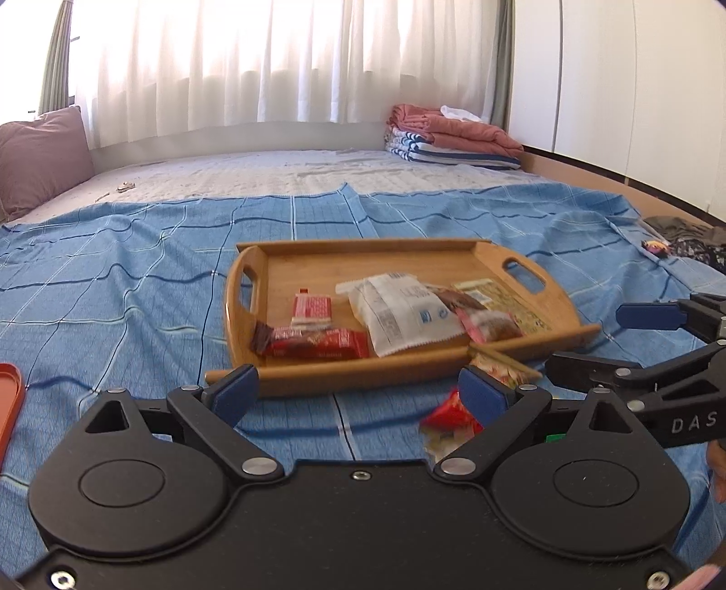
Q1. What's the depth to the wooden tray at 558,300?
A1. About 339 mm.

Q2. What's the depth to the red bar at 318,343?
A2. About 262 mm.

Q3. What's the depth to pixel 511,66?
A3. About 1387 mm.

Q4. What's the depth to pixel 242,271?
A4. About 333 mm.

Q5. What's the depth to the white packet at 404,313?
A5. About 290 mm.

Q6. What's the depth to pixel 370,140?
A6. About 1599 mm.

